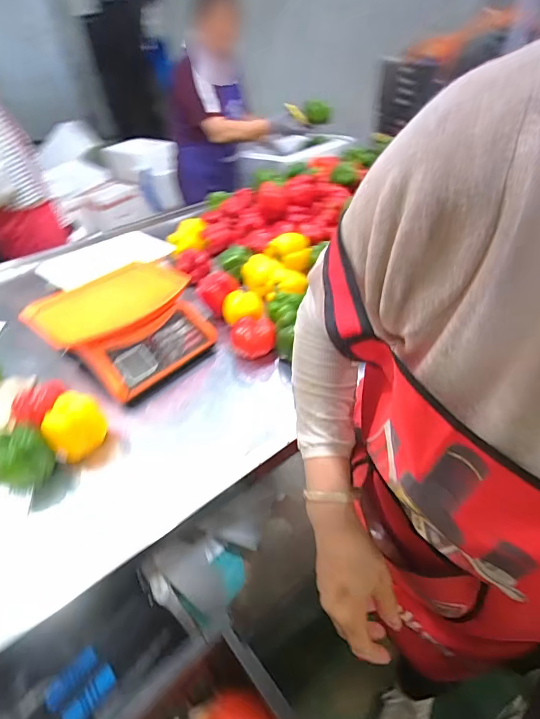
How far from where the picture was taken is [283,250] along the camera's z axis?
39.79 inches

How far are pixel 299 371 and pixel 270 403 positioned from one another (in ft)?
1.227

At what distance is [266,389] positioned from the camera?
2.602 feet

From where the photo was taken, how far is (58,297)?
82.9cm

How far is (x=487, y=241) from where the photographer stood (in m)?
0.193

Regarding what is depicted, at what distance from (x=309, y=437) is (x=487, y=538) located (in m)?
0.183

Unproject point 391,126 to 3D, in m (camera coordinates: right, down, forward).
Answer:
(0.569, -1.090, 1.887)

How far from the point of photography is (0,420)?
70.7 cm

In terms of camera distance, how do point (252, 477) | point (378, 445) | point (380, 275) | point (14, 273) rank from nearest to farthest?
point (380, 275), point (378, 445), point (252, 477), point (14, 273)

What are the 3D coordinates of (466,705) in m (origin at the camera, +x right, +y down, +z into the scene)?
(0.485, 0.858, 1.000)

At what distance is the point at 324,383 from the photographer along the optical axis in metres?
0.398

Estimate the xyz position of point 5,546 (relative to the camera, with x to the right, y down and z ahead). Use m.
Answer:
(-0.376, 0.267, 0.574)

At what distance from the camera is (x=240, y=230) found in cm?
118.7

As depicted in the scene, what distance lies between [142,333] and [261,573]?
64.9 centimetres

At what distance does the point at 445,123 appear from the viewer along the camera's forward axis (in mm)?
188

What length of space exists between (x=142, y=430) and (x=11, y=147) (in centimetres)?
110.0

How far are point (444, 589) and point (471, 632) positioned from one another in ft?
0.324

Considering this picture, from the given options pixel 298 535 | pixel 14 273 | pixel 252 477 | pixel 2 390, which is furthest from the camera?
pixel 14 273

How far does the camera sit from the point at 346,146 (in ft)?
6.217

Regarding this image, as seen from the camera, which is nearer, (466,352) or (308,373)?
(466,352)

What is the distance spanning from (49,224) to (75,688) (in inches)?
51.08

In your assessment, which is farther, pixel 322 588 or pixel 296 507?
pixel 296 507

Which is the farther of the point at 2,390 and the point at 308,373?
the point at 2,390
